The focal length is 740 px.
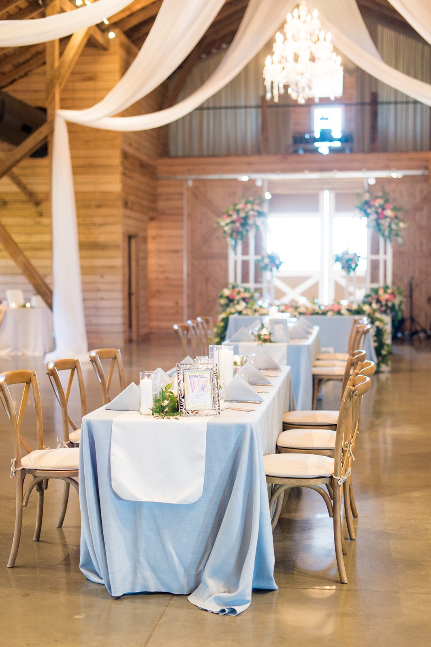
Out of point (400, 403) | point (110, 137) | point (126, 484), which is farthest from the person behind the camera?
point (110, 137)

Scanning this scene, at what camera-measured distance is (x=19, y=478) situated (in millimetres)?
3435

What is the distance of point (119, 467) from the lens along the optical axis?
304 cm

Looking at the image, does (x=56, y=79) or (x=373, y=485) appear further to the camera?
(x=56, y=79)

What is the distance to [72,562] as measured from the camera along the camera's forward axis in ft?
11.3

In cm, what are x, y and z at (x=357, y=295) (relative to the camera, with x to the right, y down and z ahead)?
(317, -62, 1661)

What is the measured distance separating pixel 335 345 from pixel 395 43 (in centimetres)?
953

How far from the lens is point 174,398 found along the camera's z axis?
10.5ft

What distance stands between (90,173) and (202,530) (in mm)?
11243

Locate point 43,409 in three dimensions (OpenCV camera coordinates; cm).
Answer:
(-168, 85, 729)

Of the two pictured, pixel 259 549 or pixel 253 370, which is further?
pixel 253 370

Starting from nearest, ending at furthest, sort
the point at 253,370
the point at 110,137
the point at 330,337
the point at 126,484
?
the point at 126,484, the point at 253,370, the point at 330,337, the point at 110,137

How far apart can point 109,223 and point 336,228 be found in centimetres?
508

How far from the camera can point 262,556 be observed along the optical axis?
3.06 metres

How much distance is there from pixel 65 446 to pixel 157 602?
3.90ft

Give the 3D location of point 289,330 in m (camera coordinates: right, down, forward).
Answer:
(0.69, 0.06, 6.96)

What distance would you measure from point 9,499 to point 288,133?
13.4 meters

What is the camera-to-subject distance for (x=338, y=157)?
15609 millimetres

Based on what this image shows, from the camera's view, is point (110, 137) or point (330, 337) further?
point (110, 137)

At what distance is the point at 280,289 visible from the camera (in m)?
16.5

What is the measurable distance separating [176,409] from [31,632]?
3.36ft

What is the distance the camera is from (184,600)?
302 centimetres

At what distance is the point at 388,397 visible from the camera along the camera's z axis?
7925 millimetres
